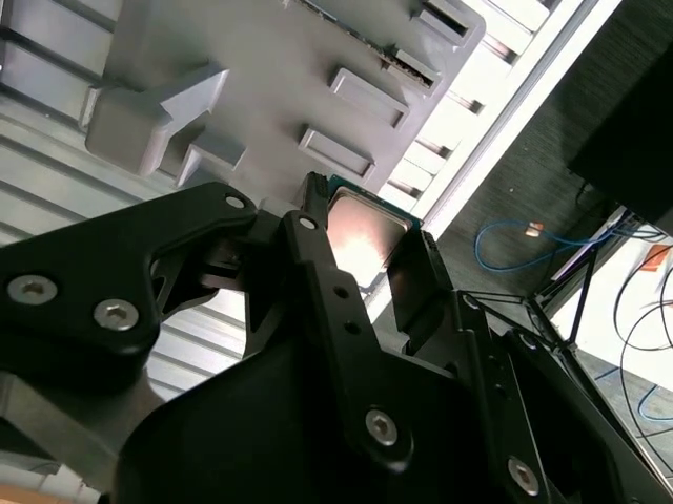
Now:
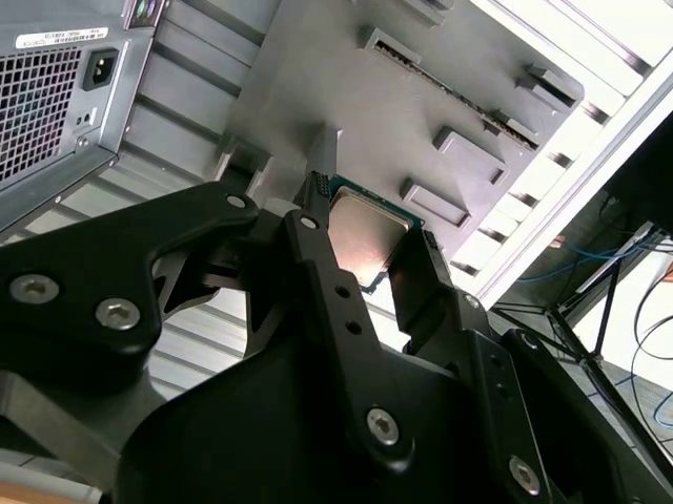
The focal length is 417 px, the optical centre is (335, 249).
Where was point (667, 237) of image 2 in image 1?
[644, 224]
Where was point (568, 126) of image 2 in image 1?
[473, 65]
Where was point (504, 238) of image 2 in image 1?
[419, 194]
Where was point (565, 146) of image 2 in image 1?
[474, 90]
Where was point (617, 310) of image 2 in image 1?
[594, 298]
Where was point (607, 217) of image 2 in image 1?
[584, 205]
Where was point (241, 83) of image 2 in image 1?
[115, 16]
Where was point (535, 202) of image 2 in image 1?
[449, 152]
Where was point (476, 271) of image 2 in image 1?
hidden
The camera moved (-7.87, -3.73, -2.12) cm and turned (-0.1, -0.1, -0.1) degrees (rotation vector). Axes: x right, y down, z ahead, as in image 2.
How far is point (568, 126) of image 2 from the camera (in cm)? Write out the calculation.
Same point in image 1: (473, 65)
Lens distortion: small
With the camera's turn undone = (473, 65) rotated by (0.1, 0.1, 0.1) degrees = (474, 64)
Parallax in x = 474 - 568 = -94 px
Pixels from centre = 474 - 335 = 139 px
Depth = (focal length × move right - pixels from centre × move ahead) / parallax = (417 × (-7.87) - 139 × (-2.12)) / (-94) = (-3281.79 - (-294.68)) / (-94) = -2987.11 / (-94) = 31.8 cm
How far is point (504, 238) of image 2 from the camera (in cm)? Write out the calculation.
Same point in image 1: (419, 194)
Lens distortion: small
With the camera's turn undone = (419, 194) rotated by (0.1, 0.1, 0.1) degrees = (420, 193)
Parallax in x = 420 - 504 = -84 px
Pixels from centre = 420 - 335 = 85 px
Depth = (focal length × move right - pixels from centre × move ahead) / parallax = (417 × (-7.87) - 85 × (-2.12)) / (-84) = (-3281.79 - (-180.2)) / (-84) = -3101.59 / (-84) = 36.9 cm
